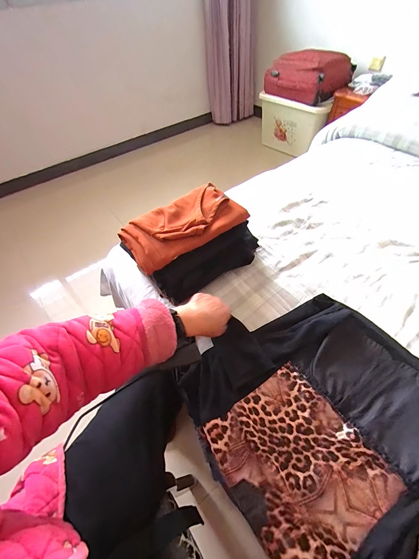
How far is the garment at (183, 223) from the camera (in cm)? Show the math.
Edges: (131, 254), (229, 198)
True size ≈ 25.7 cm
Size in the image = √((229 − 131)² + (254 − 198)²) = 113 px
Focal length ≈ 260 px
Distance from the camera = focal length × true size ÷ size in the image = 260 × 25.7 ÷ 113 = 59.1 cm
